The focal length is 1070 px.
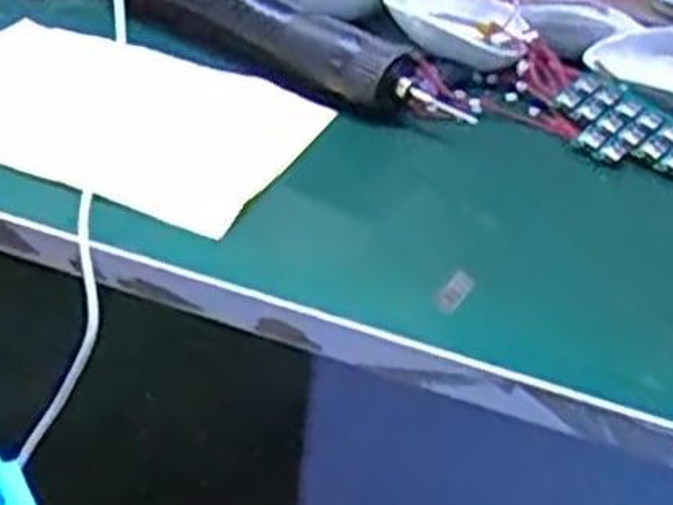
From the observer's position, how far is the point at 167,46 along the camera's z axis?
21.59 inches

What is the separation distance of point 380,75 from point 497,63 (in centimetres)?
6.8

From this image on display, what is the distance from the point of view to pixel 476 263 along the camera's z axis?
437 mm

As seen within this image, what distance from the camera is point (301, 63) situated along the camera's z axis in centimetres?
52.4

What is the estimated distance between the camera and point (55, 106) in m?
0.595

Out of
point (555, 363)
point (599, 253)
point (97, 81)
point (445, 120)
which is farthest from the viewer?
point (97, 81)

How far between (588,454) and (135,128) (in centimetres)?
31.6

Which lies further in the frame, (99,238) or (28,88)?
(28,88)

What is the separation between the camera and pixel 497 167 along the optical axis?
0.493 metres

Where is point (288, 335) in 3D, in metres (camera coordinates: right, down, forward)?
(-0.018, 0.032, 0.407)

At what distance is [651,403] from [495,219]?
0.119m

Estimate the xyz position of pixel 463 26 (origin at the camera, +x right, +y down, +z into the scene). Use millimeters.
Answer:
(65, -116, 552)

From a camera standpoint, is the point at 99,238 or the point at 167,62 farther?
the point at 167,62

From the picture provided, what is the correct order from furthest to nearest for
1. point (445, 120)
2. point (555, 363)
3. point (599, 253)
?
point (445, 120), point (599, 253), point (555, 363)

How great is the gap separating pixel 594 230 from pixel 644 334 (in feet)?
0.217

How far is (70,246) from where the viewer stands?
42.1 centimetres

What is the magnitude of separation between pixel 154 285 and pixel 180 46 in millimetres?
176

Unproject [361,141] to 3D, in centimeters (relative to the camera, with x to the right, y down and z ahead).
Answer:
(1.1, -5.2, 50.2)

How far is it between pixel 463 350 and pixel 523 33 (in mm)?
217

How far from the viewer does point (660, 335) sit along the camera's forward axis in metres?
0.406

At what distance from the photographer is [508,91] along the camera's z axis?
1.751 feet

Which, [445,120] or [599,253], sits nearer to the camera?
[599,253]

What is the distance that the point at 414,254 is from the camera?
0.442 m
